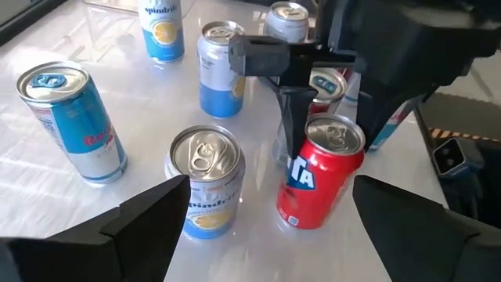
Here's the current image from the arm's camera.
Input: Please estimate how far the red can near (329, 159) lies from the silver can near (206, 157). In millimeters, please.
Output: The 3D distance between the red can near (329, 159) and the silver can near (206, 157) comes to 100 millimeters.
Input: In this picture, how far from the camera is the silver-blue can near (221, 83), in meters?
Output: The silver-blue can near (221, 83) is at a depth of 0.329 meters.
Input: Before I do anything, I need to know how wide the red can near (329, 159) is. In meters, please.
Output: The real width of the red can near (329, 159) is roughly 0.048 meters.
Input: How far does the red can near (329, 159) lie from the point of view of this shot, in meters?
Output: The red can near (329, 159) appears at a camera distance of 0.209 meters.
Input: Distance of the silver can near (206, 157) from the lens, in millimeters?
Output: Measured from the camera, the silver can near (206, 157) is 199 millimeters away.
